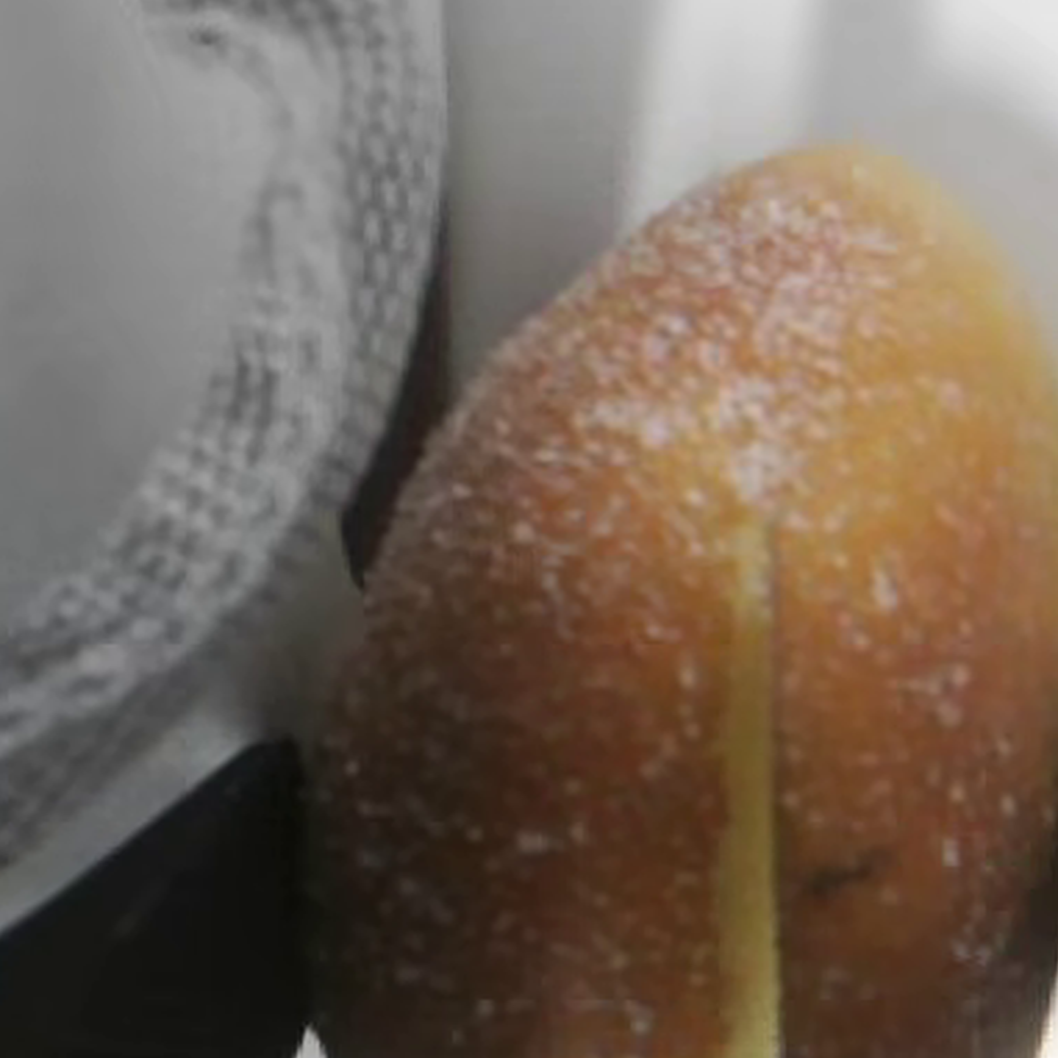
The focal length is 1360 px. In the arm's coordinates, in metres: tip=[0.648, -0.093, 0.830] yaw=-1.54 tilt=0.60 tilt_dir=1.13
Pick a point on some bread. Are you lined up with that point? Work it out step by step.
Bread: pixel (698, 753)
Going straight down, the gripper lands at: (712, 834)
Offset right in the picture ≈ 0.010 m
Offset up in the picture ≈ 0.016 m
Picture right, in the arm's axes = (cos(yaw), sin(yaw)) = (cos(-1.54), sin(-1.54)) = (0.031, -1.000)
Picture up, in the arm's axes = (-sin(yaw), cos(yaw)) = (1.000, 0.031)
Move = offset right * picture right + offset up * picture up = 0.010 * (0.031, -1.000) + 0.016 * (1.000, 0.031) = (0.016, -0.010) m
Goal = tip + move = (0.648, -0.093) + (0.016, -0.010) = (0.664, -0.103) m
Distance to move = sqrt(0.016^2 + (-0.010)^2) = 0.019 m
Lined up (within 0.02 m)? 0.019 < 0.02, so yes
